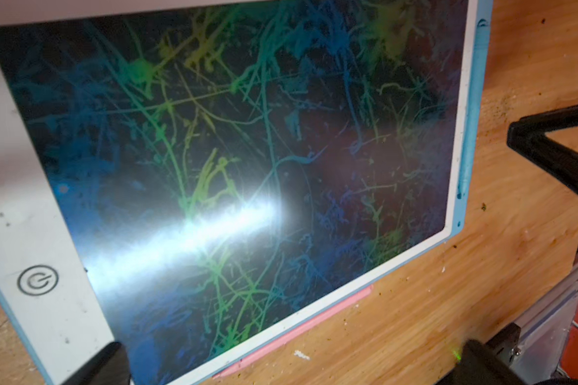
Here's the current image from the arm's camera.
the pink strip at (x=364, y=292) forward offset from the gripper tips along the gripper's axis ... 0.117 meters
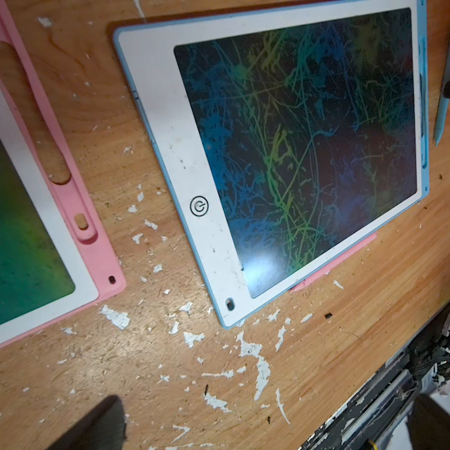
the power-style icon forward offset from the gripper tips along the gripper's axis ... 0.120 meters
